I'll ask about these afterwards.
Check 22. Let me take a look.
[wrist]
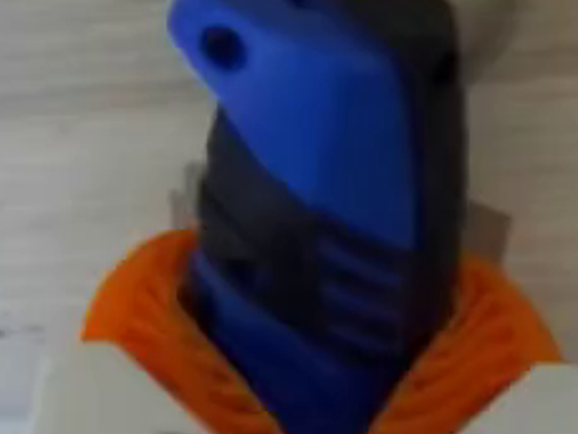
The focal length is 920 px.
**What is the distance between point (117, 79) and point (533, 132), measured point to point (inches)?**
3.2

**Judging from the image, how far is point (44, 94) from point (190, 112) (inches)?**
1.2

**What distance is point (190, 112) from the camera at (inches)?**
7.2

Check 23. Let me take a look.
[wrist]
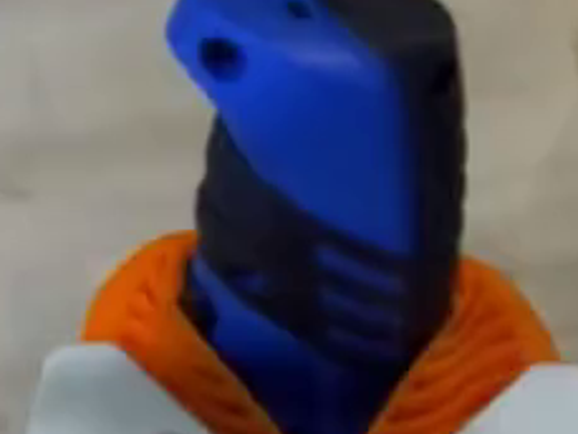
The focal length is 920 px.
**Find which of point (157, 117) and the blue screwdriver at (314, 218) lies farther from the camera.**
point (157, 117)

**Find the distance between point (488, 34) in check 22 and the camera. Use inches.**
6.5

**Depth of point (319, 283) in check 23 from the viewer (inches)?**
5.9

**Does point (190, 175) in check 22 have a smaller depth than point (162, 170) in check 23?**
yes

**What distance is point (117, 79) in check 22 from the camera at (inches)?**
7.1

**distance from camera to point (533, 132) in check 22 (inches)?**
6.9

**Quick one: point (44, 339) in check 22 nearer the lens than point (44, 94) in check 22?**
no

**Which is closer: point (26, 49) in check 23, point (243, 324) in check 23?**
point (243, 324) in check 23

